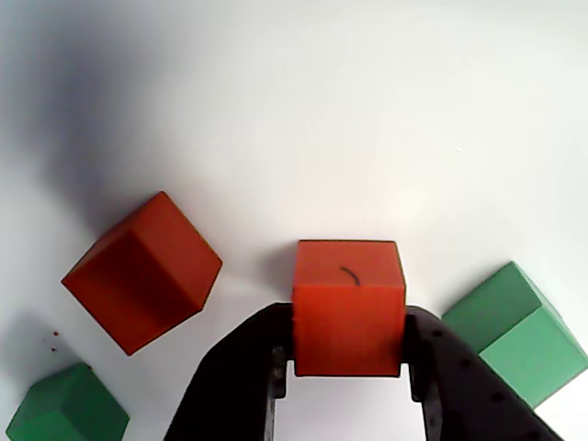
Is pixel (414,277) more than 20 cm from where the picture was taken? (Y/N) N
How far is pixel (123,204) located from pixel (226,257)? roughly 2.6 cm
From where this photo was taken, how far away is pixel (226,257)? roughly 10.5 cm
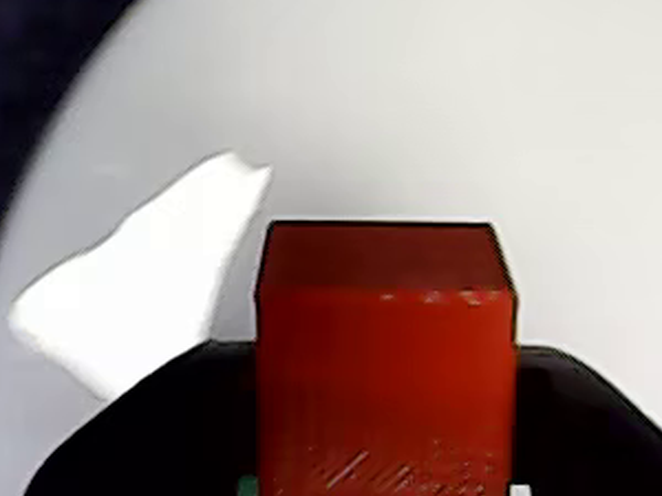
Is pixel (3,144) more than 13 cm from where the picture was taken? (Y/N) Y
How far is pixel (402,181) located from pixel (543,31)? roughly 2.9 cm
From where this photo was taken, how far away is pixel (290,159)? roughly 16.7 cm
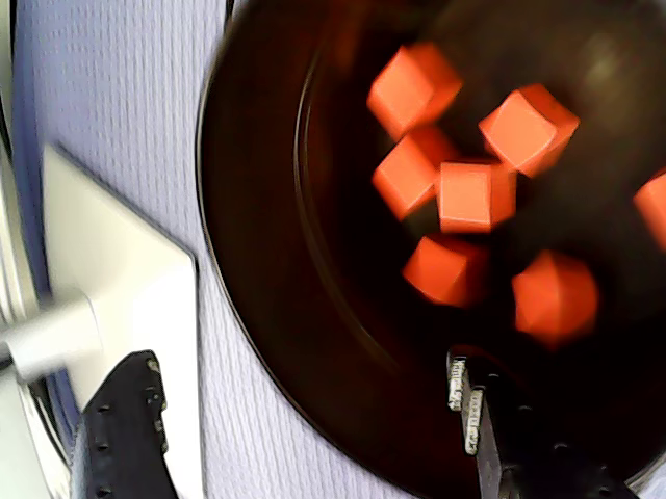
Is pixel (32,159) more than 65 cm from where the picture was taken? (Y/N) N
